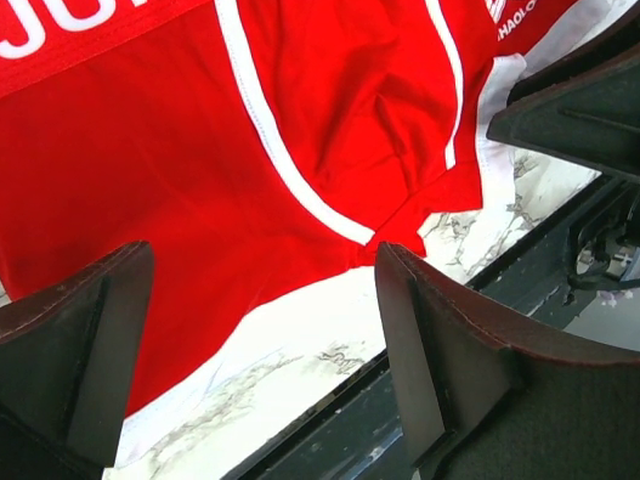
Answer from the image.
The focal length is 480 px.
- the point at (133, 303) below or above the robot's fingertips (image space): below
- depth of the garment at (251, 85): 19.2 cm
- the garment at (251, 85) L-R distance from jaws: 0.6 cm left
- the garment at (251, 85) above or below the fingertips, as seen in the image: above
